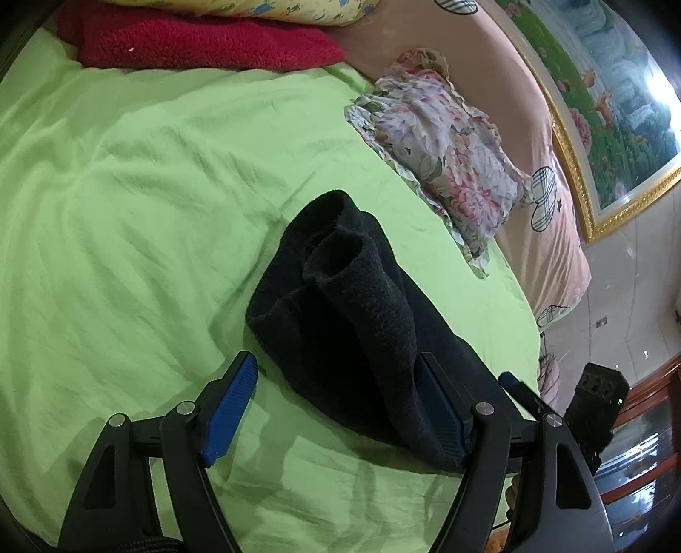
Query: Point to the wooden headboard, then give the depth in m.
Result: I'd need a view that shows the wooden headboard, and this one doesn't.
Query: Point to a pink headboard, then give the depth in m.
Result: (549, 238), 0.61 m
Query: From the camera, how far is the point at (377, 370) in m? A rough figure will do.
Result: 0.12 m.
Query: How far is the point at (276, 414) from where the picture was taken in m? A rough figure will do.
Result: 0.12 m.
